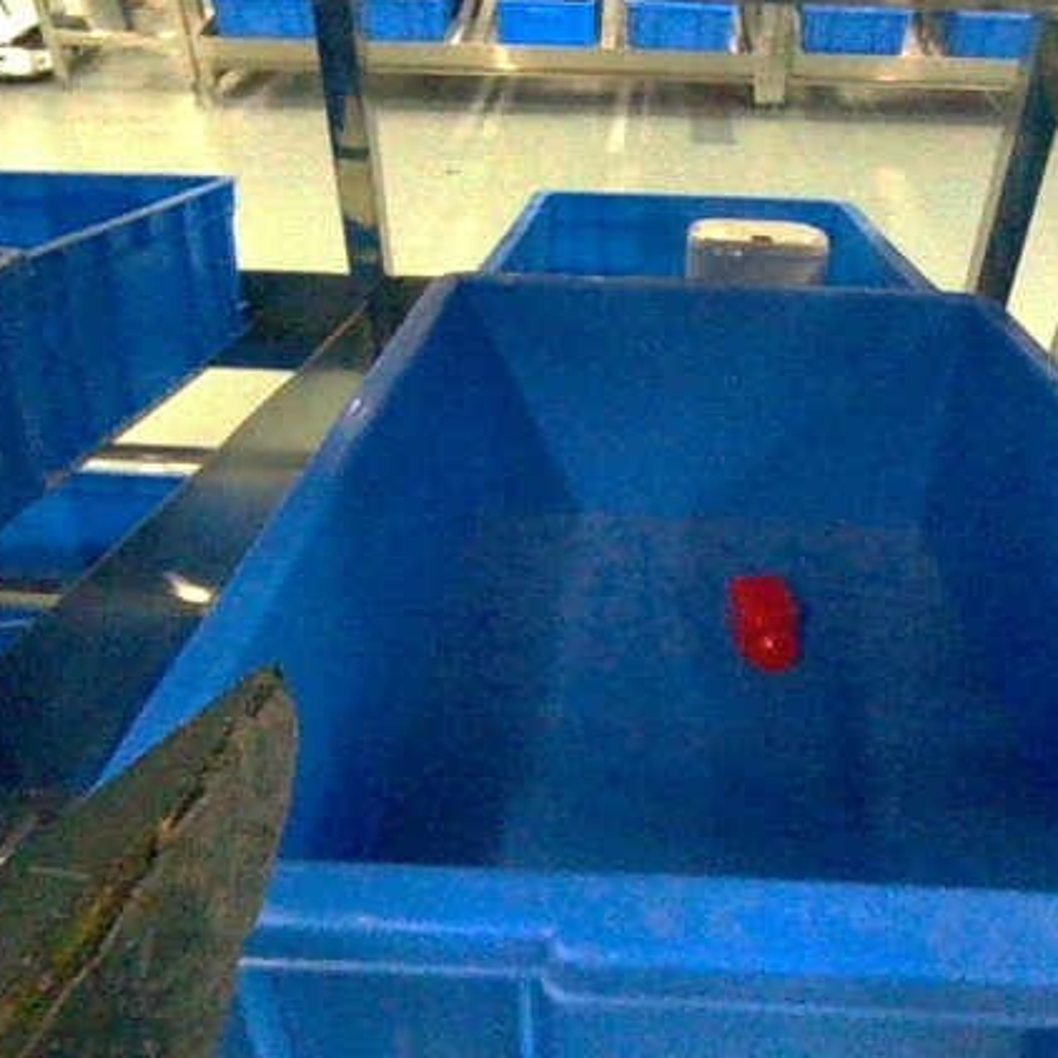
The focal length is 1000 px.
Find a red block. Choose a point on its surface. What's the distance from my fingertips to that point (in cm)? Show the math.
Where the fingertips would meet: pixel (709, 702), depth ~ 10.1 cm
Red block: pixel (760, 623), depth ~ 55.7 cm
Ahead = object depth - fingertip depth = 55.7 - 10.1 = 45.6 cm
Right of the fingertips ~ 6.9 cm
Down from the fingertips ~ 5.9 cm
Distance = sqrt(ahead**2 + right**2 + down**2) = sqrt(45.6**2 + 6.9**2 + 5.9**2) = 46.5 cm
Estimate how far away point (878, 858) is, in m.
0.46
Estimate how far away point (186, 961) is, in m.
0.08
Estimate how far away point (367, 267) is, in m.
1.06
